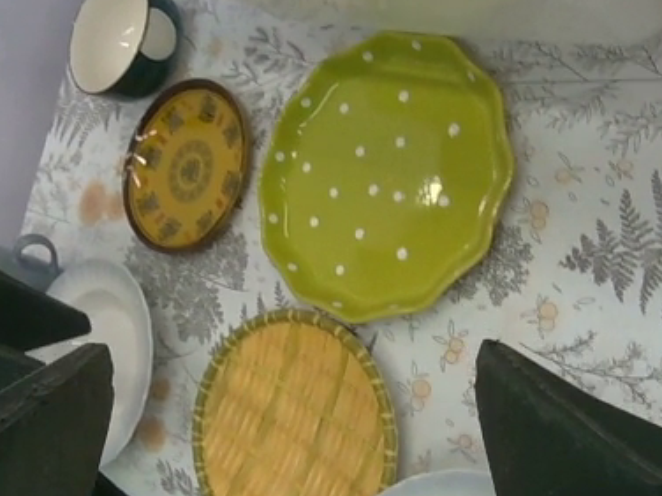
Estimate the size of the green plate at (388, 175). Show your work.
Actual span ≈ 19.3 cm
Opposite edges: (339, 318), (433, 37)
Span in pixels = √((433 − 339)² + (318 − 37)²) = 296 px
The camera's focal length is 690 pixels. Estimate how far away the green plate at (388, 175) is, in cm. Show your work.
Depth = focal length × actual span ÷ span in pixels = 690 × 19.3 ÷ 296 = 45.0 cm
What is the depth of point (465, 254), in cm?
41.8
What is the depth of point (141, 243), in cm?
63.3
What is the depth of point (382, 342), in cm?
46.3
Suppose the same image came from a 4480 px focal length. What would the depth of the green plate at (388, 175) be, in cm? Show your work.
Depth = focal length × actual span ÷ span in pixels = 4480 × 19.3 ÷ 296 = 292.1 cm
